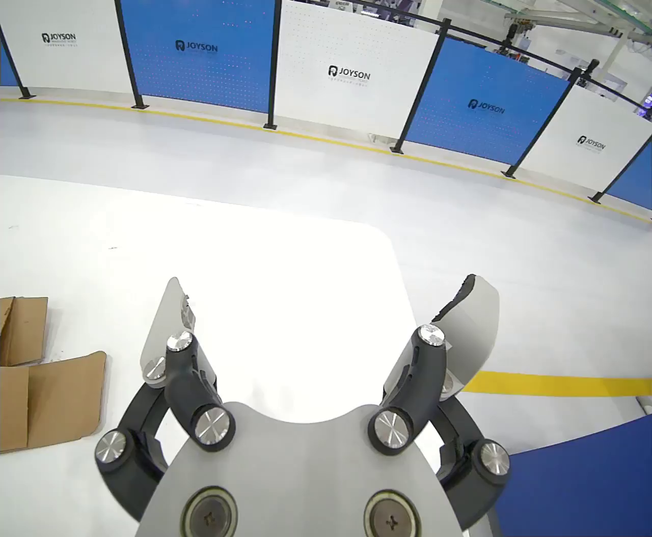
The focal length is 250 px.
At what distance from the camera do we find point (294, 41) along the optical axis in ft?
4.607

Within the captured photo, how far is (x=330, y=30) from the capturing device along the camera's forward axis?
1350 millimetres

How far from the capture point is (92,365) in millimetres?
247

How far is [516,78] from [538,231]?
1.134 m

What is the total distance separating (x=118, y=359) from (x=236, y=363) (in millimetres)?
120

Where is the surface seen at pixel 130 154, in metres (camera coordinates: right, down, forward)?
(-1.115, -0.689, 1.488)

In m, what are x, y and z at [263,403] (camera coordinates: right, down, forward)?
(-0.047, 0.139, 0.245)

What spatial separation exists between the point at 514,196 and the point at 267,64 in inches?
91.39

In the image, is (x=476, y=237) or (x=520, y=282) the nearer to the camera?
(x=520, y=282)

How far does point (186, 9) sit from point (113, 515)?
6.800 feet

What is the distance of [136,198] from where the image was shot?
1.447 ft

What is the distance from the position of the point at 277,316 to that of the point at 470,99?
2.105 meters

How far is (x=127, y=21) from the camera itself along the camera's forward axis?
52.12 inches

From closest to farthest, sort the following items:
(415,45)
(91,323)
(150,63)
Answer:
(91,323) → (415,45) → (150,63)

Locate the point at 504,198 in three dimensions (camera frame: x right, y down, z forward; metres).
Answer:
(1.729, -0.592, 2.043)

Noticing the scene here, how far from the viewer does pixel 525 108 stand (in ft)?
5.157

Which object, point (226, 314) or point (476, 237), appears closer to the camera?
point (226, 314)

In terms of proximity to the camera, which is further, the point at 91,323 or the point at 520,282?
the point at 520,282

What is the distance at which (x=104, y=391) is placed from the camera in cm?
23.2

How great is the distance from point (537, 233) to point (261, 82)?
2.340 m

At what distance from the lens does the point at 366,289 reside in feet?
1.207

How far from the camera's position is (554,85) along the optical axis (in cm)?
144.1

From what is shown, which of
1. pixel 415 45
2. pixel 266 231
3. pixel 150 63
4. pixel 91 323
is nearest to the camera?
pixel 91 323
